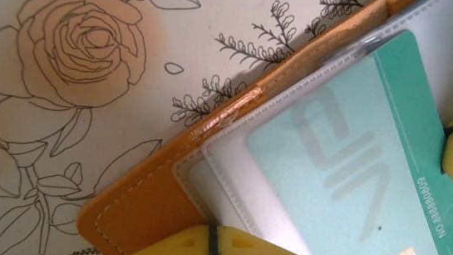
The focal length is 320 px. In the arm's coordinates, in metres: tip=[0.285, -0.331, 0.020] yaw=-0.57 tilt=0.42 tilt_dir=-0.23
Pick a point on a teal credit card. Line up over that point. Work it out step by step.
Teal credit card: pixel (350, 157)
Going straight down, the gripper lands at: (206, 233)
Error right in the picture ≈ 0.041 m
Error up in the picture ≈ 0.021 m
Picture right, in the arm's axes = (cos(yaw), sin(yaw)) = (cos(-0.57), sin(-0.57)) = (0.842, -0.540)
Picture up, in the arm's axes = (-sin(yaw), cos(yaw)) = (0.540, 0.842)
Move = error right * picture right + error up * picture up = 0.041 * (0.842, -0.540) + 0.021 * (0.540, 0.842) = (0.046, -0.004) m
Target = tip + move = (0.285, -0.331) + (0.046, -0.004) = (0.331, -0.335) m
Distance to move = sqrt(0.046^2 + (-0.004)^2) = 0.046 m
Lined up to begin with (within 0.02 m)? 0.046 >= 0.02, so no
